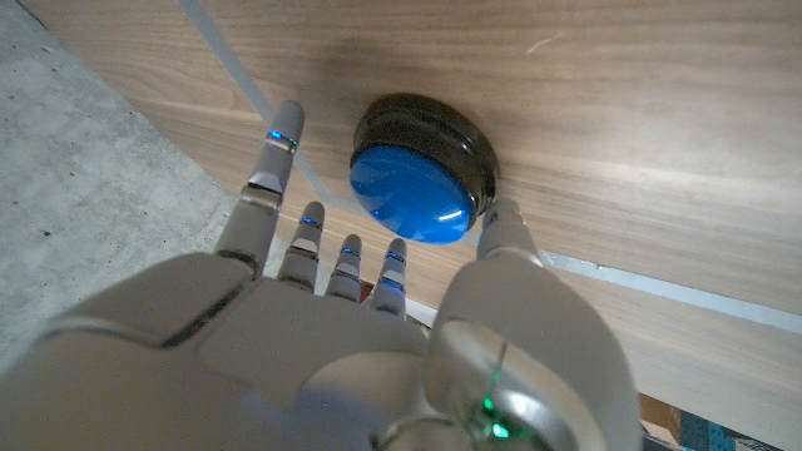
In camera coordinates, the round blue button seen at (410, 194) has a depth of 5.6 inches.
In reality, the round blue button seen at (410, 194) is 2.6 inches wide.
